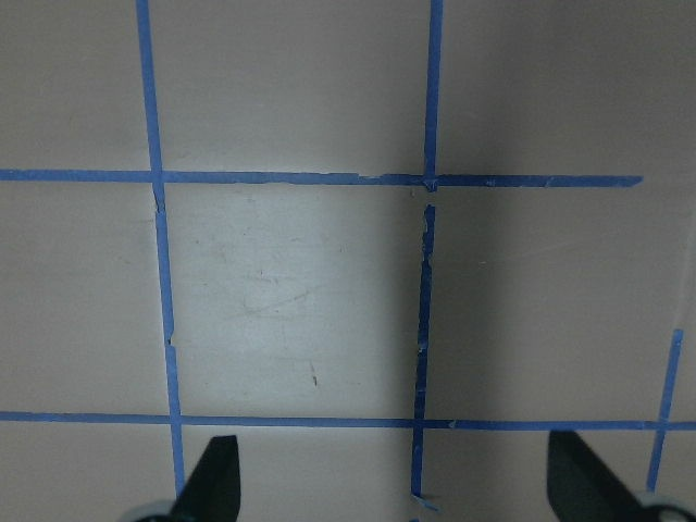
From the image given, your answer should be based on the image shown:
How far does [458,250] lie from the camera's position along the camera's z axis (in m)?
0.459

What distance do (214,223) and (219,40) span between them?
0.504 feet

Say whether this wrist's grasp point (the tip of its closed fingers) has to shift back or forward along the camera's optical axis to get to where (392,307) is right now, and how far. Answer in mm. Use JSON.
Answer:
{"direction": "forward", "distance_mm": 312}

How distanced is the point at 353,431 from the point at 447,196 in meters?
0.248

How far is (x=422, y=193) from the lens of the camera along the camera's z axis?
0.447 metres

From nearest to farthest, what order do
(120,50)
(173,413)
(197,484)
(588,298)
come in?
(197,484), (120,50), (588,298), (173,413)

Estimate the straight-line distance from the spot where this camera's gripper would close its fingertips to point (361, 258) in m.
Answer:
0.308

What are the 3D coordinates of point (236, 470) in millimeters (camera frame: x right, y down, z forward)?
(-32, 58, 142)

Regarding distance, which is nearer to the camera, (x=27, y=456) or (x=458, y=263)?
(x=458, y=263)

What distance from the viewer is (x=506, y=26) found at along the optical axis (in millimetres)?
413

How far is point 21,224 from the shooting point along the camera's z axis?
0.456 metres

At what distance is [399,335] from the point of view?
479mm

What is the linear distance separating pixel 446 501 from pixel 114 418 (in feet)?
1.142

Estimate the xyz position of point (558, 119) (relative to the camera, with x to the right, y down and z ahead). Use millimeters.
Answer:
(177, -123, 431)

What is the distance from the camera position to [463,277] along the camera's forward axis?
46.5 centimetres

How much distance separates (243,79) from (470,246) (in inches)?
9.66

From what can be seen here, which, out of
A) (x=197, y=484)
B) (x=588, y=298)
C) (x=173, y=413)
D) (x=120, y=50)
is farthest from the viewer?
(x=173, y=413)

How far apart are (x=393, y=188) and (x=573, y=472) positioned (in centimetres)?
34.0

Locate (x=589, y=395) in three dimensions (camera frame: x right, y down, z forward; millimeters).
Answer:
(233, 129, 493)

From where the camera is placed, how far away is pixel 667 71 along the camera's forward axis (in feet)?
1.379

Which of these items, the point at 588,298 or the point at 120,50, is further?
the point at 588,298

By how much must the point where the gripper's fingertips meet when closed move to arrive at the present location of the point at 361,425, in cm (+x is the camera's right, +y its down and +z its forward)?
(-0.2, 10.5, 34.2)

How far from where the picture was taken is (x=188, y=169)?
1.455 ft

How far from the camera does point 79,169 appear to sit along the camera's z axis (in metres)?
0.444

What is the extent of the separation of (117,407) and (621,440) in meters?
0.504

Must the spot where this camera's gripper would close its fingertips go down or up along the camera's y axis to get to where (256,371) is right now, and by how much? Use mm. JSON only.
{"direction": "down", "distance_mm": 48}
